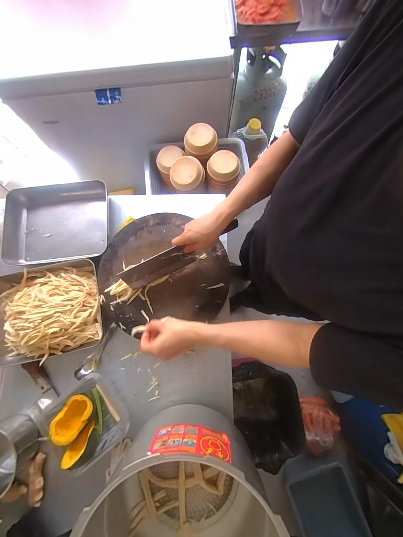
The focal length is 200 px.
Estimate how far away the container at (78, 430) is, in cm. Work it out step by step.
Edge pixels: (52, 449), (120, 398)
True size: about 20.3 cm
Size in the image = sqrt((120 - 52)^2 + (449 - 398)^2) = 85 px
Distance = focal length * true size / size in the image = 200 * 20.3 / 85 = 47.8 cm
